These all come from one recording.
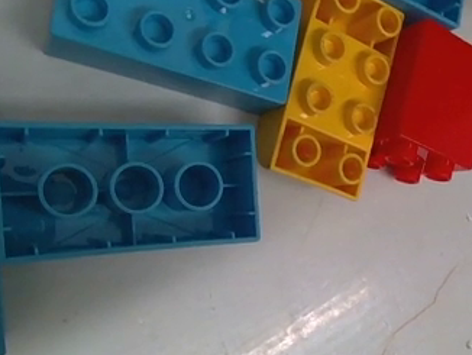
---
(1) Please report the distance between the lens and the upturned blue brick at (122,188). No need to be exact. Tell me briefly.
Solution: It's roughly 15 centimetres from the lens.
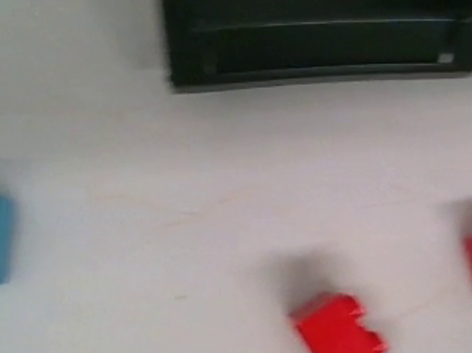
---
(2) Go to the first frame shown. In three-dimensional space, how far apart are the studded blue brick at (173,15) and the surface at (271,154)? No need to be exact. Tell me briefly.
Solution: I get 4 centimetres.
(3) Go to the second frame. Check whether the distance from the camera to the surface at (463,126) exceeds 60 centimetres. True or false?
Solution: false
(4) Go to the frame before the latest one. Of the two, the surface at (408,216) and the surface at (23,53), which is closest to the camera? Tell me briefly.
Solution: The closer one is the surface at (23,53).
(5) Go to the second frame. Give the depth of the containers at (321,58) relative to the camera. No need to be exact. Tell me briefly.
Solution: I'd estimate 22 centimetres.
